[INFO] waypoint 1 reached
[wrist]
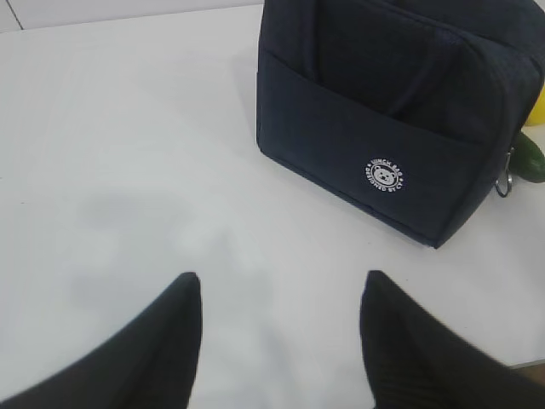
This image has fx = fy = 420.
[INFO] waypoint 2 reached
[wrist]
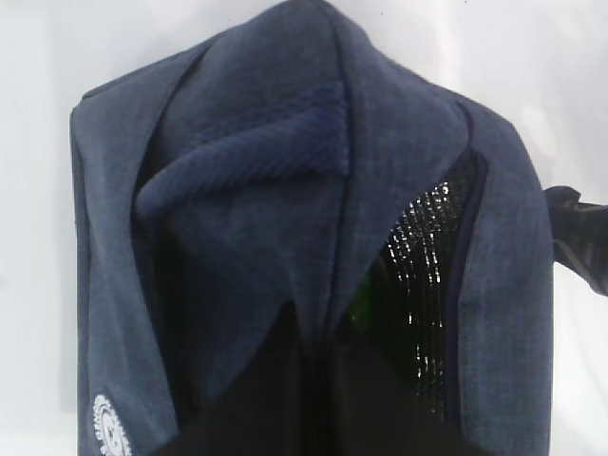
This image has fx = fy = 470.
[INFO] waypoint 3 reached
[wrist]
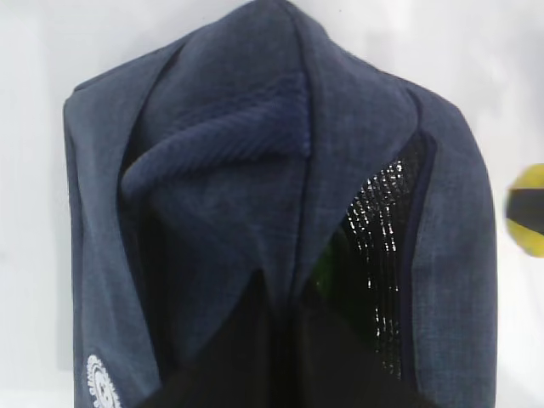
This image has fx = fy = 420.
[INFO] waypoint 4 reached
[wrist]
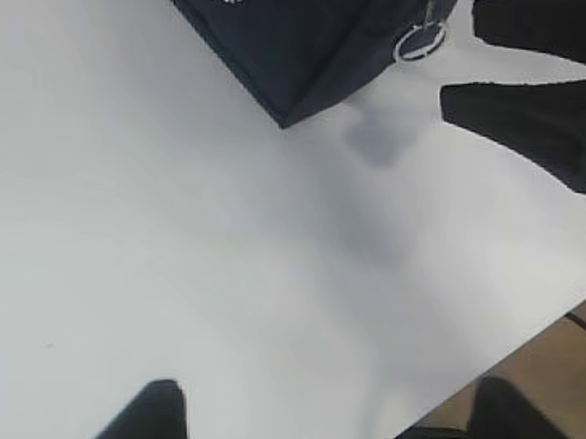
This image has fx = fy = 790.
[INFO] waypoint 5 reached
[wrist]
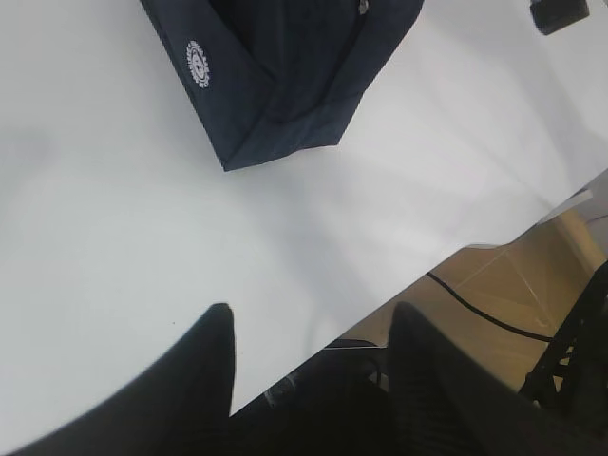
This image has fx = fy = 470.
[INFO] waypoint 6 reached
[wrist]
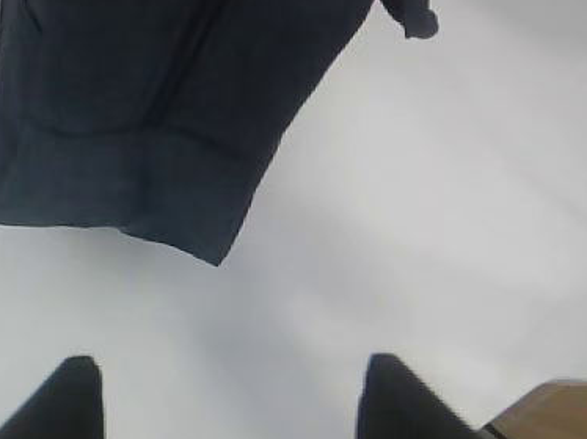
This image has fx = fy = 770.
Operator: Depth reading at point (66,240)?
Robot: 39.6 centimetres
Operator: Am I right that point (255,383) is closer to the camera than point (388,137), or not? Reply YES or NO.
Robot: YES
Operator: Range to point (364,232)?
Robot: 45.7 centimetres
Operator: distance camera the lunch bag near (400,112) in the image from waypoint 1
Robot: 30.4 centimetres
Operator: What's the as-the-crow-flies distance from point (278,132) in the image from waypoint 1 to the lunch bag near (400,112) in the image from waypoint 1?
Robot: 14.1 centimetres
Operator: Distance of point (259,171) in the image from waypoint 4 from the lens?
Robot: 42.7 centimetres
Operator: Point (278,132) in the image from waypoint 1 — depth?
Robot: 41.6 centimetres
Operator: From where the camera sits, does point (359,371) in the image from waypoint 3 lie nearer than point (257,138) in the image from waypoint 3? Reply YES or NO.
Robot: YES
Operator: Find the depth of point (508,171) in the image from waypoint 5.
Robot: 51.3 centimetres
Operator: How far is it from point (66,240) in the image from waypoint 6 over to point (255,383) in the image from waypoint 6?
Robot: 12.4 centimetres
